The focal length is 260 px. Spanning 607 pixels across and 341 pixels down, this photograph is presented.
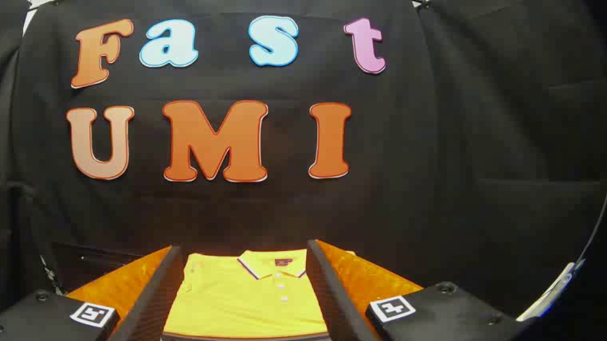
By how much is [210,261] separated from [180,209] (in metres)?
0.417

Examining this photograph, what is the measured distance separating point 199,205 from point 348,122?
26.94 inches

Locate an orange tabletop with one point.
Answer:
(371,280)

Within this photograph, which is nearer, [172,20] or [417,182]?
[172,20]

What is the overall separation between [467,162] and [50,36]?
2163mm

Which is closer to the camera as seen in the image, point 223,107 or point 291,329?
point 291,329

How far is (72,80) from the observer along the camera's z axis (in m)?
0.702

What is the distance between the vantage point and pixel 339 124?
1011 millimetres

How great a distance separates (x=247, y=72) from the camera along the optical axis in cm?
89.7

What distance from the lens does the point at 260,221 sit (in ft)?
3.196

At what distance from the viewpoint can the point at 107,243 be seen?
32.86 inches

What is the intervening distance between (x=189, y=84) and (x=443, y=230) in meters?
1.421

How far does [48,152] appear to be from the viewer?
0.705 metres

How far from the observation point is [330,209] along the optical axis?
1042mm

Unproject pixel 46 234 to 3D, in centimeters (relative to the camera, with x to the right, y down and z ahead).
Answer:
(-109.3, 38.8, 69.8)

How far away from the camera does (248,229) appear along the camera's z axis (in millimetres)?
965

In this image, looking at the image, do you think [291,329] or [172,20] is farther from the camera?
[172,20]

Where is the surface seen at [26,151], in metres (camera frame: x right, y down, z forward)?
(-1.139, -0.047, 0.622)

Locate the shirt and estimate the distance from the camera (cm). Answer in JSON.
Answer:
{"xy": [244, 297], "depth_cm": 43.5}
